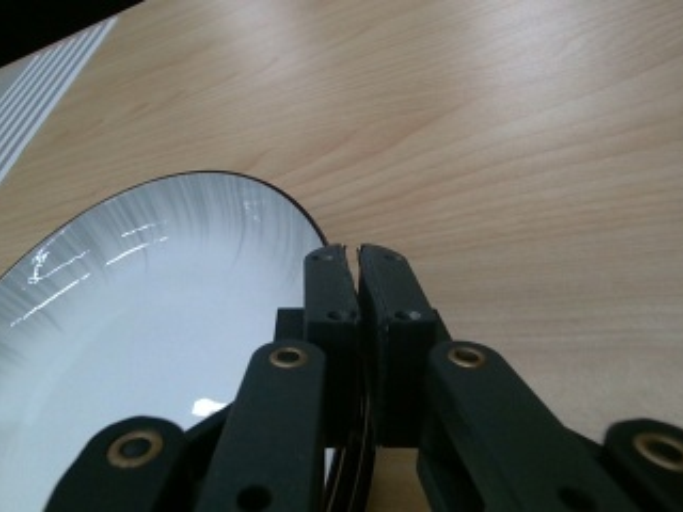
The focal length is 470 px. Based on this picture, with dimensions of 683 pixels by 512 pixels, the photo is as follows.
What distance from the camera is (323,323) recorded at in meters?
0.07

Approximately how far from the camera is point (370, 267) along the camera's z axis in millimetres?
94

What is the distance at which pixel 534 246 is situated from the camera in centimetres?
15.9

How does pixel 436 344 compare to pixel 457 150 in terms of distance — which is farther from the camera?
pixel 457 150

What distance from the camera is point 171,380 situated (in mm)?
168

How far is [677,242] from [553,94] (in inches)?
3.26

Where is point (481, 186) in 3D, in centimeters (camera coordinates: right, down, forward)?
(5.4, -2.7, 18.3)

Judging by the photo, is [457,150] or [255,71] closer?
[457,150]

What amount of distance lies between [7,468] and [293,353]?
0.523 feet

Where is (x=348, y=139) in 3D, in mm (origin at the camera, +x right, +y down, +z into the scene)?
(3, -58, 231)

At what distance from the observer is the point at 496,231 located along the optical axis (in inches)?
6.62

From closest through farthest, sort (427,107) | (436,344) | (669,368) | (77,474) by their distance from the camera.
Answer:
(77,474), (436,344), (669,368), (427,107)

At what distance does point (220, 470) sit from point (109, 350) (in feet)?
0.52

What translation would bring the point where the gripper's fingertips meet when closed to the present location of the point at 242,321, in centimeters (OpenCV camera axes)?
(-3.8, 1.7, 5.4)

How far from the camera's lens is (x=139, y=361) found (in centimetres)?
17.6

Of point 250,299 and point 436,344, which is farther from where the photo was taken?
point 250,299

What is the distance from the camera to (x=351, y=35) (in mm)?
291

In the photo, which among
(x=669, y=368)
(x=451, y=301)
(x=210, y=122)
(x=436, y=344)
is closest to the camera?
(x=436, y=344)

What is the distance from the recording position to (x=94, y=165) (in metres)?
0.33

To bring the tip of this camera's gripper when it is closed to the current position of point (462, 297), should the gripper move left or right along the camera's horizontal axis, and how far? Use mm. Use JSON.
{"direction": "right", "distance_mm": 38}

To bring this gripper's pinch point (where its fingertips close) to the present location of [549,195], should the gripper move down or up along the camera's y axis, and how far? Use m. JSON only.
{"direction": "up", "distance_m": 0.028}

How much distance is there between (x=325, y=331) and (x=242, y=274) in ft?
0.34

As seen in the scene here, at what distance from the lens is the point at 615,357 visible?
0.429ft

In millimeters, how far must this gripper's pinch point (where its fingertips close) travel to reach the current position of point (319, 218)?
97

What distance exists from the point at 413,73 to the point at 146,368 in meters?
0.19

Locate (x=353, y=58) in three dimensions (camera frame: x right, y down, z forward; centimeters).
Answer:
(0.7, -11.6, 27.4)

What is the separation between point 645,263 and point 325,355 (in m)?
0.12
